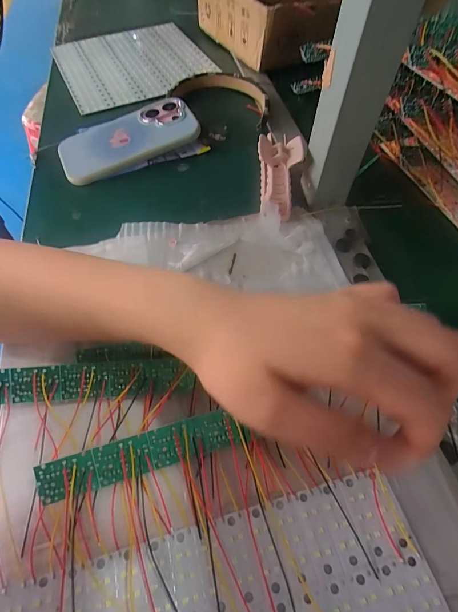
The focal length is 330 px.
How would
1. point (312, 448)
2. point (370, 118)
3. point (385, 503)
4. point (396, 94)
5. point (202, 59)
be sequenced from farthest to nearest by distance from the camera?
point (202, 59), point (396, 94), point (370, 118), point (385, 503), point (312, 448)

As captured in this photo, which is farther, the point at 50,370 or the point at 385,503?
the point at 50,370

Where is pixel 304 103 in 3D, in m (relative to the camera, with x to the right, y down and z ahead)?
(0.111, -0.300, 0.482)

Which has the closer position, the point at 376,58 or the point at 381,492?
the point at 381,492

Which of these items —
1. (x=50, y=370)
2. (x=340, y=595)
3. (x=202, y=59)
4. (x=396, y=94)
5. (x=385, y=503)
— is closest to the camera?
(x=340, y=595)

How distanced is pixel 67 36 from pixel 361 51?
634 mm

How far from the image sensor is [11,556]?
7.71 inches

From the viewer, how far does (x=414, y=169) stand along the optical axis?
0.384 m

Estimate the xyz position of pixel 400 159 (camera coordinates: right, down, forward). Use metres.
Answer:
(0.202, -0.173, 0.384)

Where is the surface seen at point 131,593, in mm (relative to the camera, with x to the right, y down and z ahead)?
(-56, 165, 187)

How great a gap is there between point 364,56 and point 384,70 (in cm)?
2.5

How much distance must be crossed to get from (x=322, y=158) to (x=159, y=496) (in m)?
0.309

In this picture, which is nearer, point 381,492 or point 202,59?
point 381,492

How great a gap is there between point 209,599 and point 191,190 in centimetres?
42.3

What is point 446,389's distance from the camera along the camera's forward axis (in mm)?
141

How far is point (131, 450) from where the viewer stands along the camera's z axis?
0.696 ft

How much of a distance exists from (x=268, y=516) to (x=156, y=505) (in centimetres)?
7.1

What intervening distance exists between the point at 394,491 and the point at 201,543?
12.6 centimetres

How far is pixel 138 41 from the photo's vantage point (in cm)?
57.3

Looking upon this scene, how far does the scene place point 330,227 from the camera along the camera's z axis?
0.332m

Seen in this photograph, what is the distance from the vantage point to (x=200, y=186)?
17.52 inches

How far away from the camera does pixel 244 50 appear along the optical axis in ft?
1.682

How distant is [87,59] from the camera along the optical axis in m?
0.546
